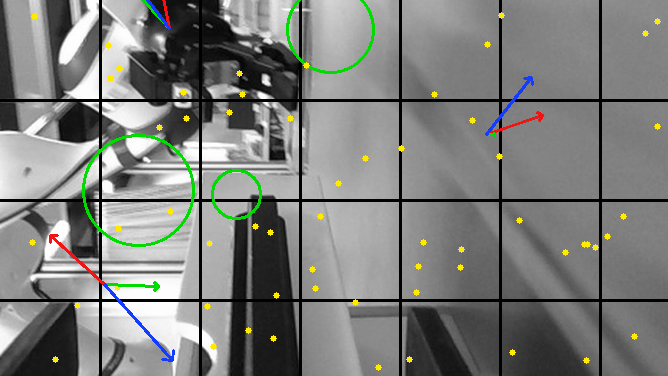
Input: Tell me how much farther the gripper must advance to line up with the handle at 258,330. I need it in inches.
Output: 1.0 inches
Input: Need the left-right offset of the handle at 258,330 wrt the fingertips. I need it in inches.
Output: 0.1 inches right
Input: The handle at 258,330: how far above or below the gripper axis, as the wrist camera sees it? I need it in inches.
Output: 0.7 inches down
